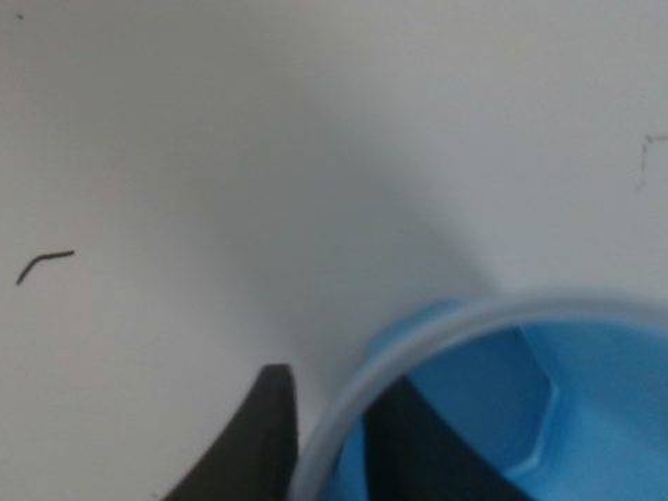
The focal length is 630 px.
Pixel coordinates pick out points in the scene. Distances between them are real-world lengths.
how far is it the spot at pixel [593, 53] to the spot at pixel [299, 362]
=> about 9.9 cm
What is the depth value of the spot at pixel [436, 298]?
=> about 14.8 cm
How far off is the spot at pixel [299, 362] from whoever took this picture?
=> about 14.9 cm
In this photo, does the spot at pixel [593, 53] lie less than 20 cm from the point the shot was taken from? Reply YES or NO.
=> YES
